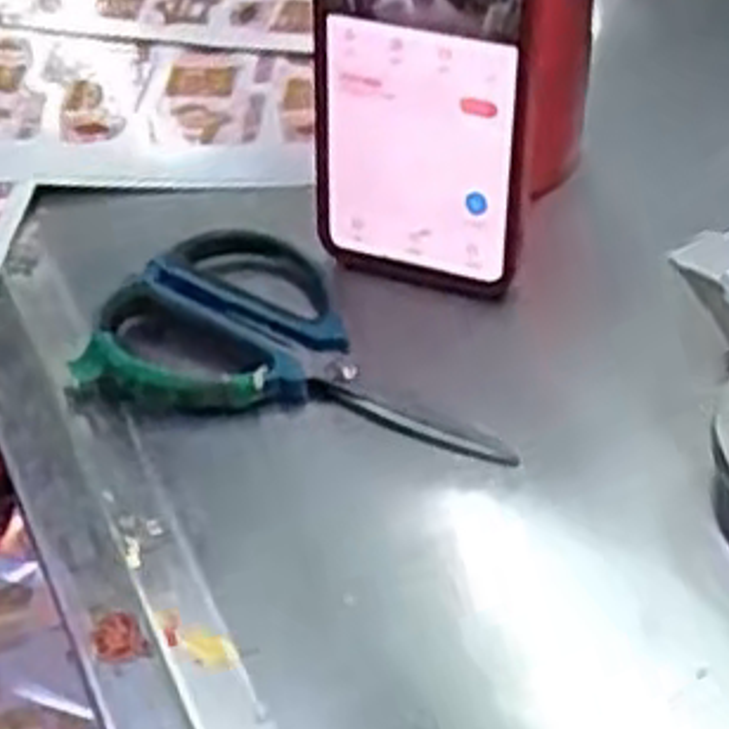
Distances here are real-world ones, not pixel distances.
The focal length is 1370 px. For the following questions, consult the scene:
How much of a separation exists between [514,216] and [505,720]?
19.7 centimetres

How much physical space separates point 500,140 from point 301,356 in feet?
0.35

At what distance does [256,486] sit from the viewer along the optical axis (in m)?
0.47

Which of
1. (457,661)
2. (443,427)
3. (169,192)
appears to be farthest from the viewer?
(169,192)

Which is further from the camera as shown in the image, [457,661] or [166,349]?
[166,349]

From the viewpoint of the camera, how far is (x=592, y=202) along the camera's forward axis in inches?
22.53

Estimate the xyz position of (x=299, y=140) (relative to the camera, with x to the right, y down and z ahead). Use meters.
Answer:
(-0.027, -0.095, 0.602)

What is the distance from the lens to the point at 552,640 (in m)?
0.41

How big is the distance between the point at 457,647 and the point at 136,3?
1.394 feet

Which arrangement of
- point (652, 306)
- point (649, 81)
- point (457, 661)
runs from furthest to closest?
point (649, 81)
point (652, 306)
point (457, 661)

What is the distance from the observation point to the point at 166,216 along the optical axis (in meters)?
0.60

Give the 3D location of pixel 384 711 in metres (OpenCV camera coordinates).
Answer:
(0.006, 0.102, 0.396)

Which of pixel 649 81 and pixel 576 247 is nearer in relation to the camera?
pixel 576 247

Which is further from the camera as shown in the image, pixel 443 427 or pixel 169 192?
pixel 169 192

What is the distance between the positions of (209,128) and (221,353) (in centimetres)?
15.0

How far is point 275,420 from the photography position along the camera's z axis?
48.7 centimetres

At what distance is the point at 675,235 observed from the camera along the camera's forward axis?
0.55 meters

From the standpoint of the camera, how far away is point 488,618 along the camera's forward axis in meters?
0.41

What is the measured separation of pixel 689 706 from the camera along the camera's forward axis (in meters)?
0.39

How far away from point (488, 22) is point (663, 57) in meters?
0.23

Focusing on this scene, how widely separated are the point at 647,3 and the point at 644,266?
0.25m

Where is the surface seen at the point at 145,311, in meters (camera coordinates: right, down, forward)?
(-0.082, -0.019, 0.529)

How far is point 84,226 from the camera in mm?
593
